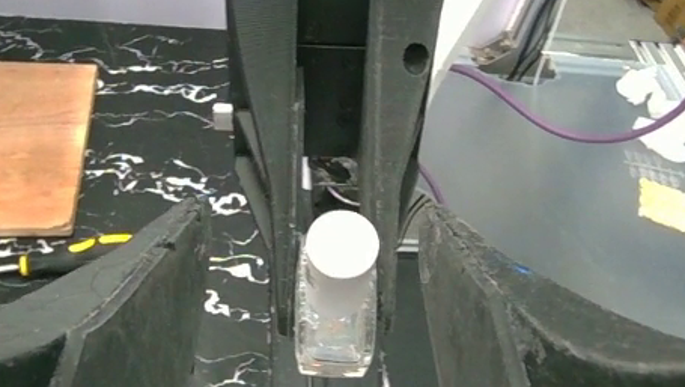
Question: Which is nearer in depth, the cap @ (340, 249) or the yellow-handled screwdriver @ (24, 266)?
1) the yellow-handled screwdriver
2) the cap
Answer: 2

Question: Please determine how far apart the yellow-handled screwdriver @ (24, 266) and the cap @ (340, 249) are.
1) 47 inches
2) 30 inches
3) 20 inches
4) 73 inches
Answer: 3

Question: Work out whether the spot at (659, 144) or the spot at (54, 107) is the more distant one.
1) the spot at (54, 107)
2) the spot at (659, 144)
Answer: 2

Question: Say the depth of the spot at (24, 47).
1) 29 inches
2) 20 inches
3) 10 inches
4) 14 inches
Answer: 1

Question: Checking: how far is the spot at (672, 184) from my camera right now?
1) 56 inches
2) 103 inches
3) 17 inches
4) 31 inches
Answer: 4

Question: What's the distance from my viewpoint to the spot at (61, 88)?
1) 54 inches
2) 27 inches
3) 14 inches
Answer: 2

